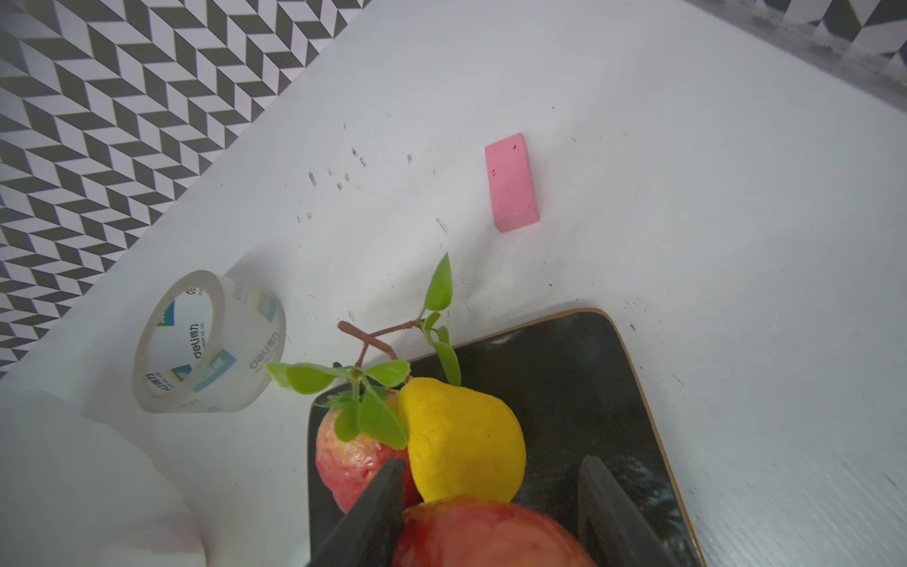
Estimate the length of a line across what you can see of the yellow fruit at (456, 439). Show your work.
Physical size ≈ 5.1 cm
Edges: (409, 439), (523, 439)
Size in pixels = 523 - 409 = 114 px
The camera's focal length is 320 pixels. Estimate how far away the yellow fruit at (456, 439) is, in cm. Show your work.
Distance from the camera = focal length × physical size / size in pixels = 320 × 5.1 / 114 = 14.3 cm
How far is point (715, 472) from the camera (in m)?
0.143
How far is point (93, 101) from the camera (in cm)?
33.7
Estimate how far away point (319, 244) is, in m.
0.285
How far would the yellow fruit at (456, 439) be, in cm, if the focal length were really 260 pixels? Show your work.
Distance from the camera = focal length × physical size / size in pixels = 260 × 5.1 / 114 = 11.6 cm
